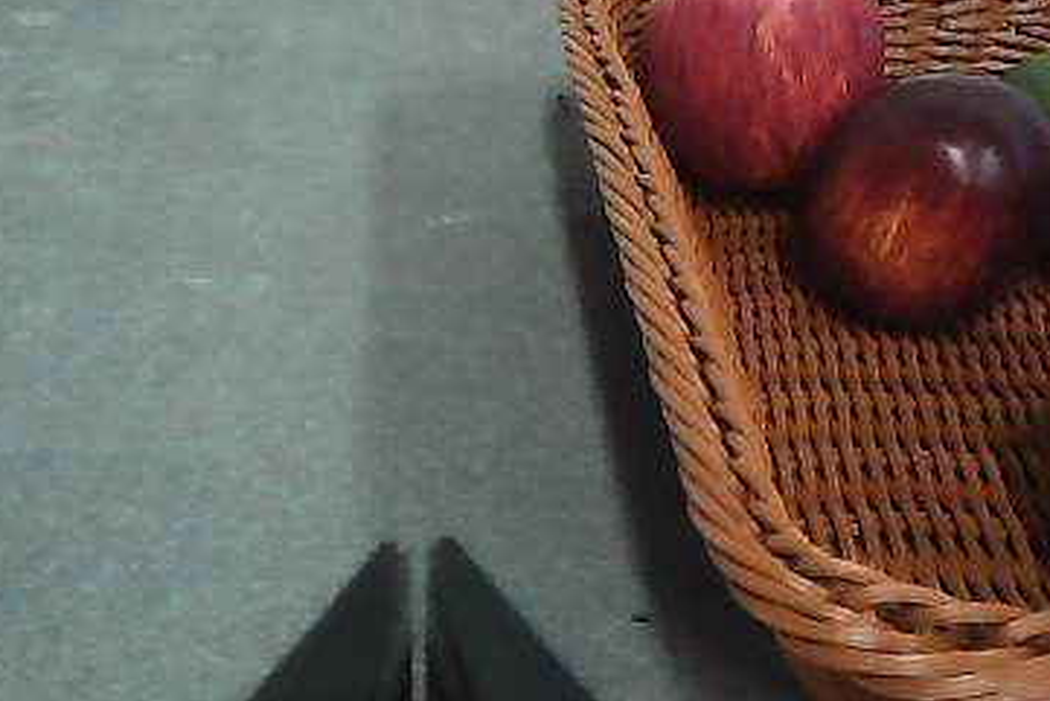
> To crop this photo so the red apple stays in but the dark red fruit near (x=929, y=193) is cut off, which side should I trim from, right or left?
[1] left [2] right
2
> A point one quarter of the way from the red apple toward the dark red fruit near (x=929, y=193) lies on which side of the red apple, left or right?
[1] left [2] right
2
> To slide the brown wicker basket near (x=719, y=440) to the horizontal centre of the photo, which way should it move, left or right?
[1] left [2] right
1
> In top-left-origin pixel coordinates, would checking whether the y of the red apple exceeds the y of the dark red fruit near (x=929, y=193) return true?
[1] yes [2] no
2
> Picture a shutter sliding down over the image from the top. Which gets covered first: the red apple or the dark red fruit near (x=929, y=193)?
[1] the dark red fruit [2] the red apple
2
